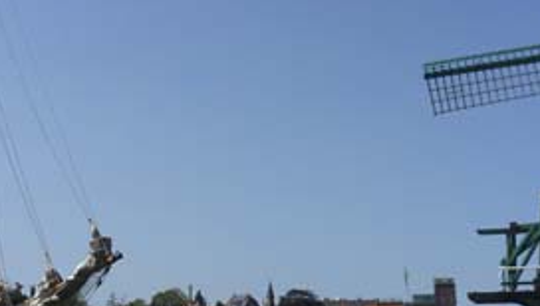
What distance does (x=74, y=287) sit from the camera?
1071 inches

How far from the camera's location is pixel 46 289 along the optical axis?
89.2 feet

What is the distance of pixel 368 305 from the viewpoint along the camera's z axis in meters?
9.93

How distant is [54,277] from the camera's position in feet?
90.1

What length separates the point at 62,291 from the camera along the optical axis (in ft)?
88.1

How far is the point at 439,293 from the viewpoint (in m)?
8.44

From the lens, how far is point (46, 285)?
1077 inches

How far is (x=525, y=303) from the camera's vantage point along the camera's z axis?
27.5 m
